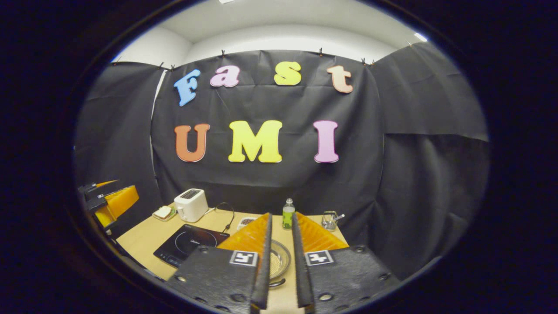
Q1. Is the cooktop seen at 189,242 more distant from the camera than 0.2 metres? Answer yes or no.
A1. Yes

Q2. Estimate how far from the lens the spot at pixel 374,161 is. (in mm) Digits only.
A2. 854

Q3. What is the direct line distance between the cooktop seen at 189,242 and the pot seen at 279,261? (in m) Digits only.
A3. 0.386

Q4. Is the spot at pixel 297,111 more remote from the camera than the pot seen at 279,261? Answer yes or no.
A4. Yes

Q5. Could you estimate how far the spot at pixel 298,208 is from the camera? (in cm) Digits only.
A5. 93.6

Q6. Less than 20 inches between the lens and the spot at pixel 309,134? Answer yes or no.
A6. No

